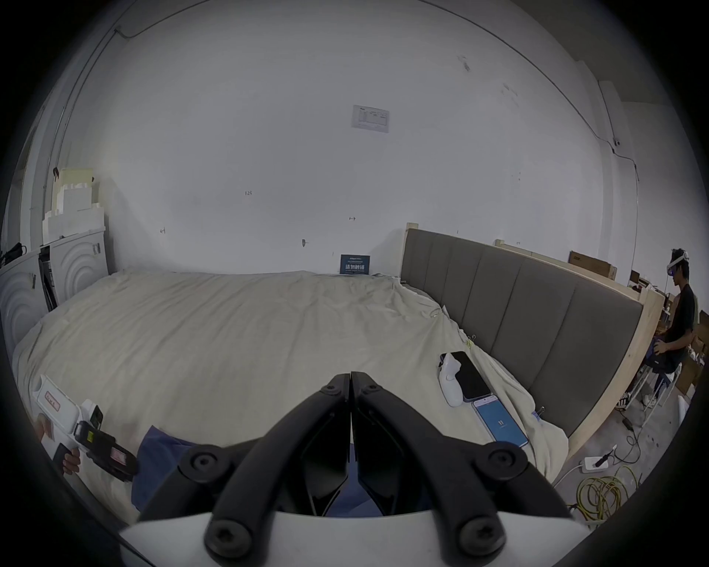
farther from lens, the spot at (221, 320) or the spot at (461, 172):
the spot at (461, 172)
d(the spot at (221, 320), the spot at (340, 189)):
36 inches
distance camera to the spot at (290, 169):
40 inches
